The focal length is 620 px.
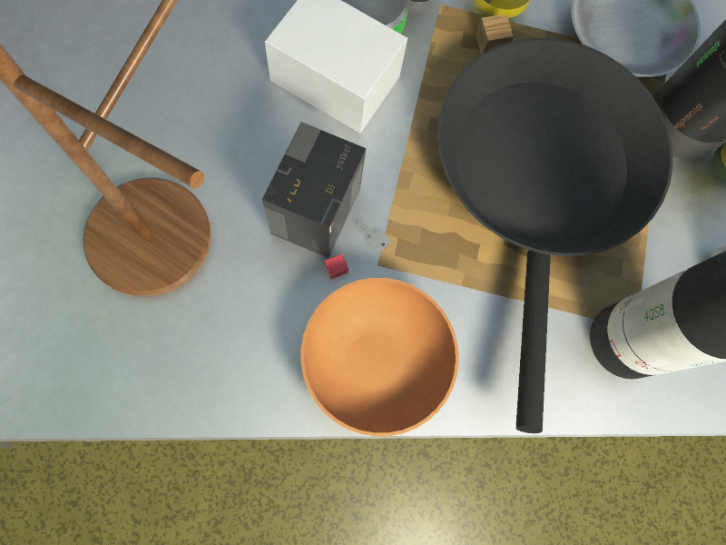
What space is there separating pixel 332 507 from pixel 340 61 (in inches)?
36.96

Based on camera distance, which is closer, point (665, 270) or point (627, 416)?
point (627, 416)

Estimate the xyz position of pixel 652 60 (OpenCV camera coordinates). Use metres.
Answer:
(0.326, -0.239, 0.696)

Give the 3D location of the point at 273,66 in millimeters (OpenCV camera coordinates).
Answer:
(-92, -211, 635)

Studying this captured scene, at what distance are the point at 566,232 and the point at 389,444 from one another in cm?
77.8

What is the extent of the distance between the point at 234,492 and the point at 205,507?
62mm

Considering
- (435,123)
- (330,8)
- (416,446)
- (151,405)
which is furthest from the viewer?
(416,446)

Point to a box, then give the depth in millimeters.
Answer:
[335,59], 599 millimeters

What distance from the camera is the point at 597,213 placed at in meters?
0.644

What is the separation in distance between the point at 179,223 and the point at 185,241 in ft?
0.063

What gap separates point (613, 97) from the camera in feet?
2.175

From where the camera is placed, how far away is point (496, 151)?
65.6 centimetres

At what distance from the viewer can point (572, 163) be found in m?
0.658

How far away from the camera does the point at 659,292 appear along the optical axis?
1.623 feet

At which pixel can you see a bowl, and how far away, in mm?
(379, 357), 591 mm

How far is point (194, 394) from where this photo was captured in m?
0.575

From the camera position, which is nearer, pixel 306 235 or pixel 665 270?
pixel 306 235

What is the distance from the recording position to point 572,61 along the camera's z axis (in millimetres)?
661

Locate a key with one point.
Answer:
[375,237]

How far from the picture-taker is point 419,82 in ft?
2.225
